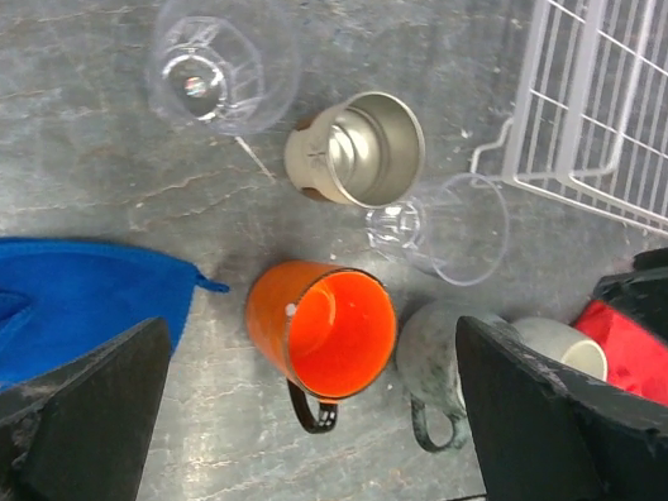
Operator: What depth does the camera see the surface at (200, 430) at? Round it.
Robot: Depth: 37 centimetres.
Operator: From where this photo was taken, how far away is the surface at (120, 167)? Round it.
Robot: 33 centimetres from the camera.
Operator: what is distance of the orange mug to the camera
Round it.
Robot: 41 centimetres, roughly.
